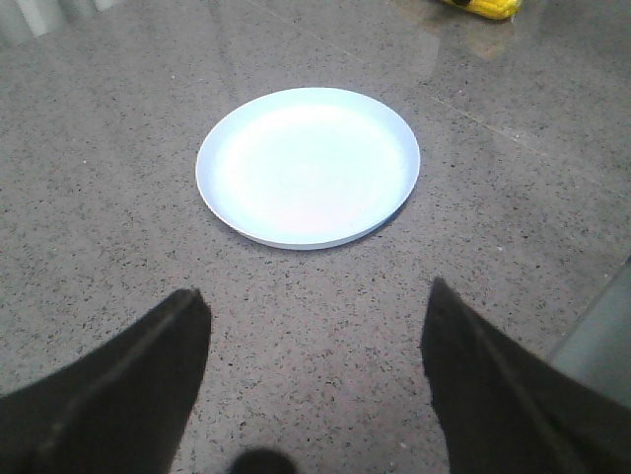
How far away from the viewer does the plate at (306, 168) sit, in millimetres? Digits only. 410
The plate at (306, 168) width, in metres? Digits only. 0.180
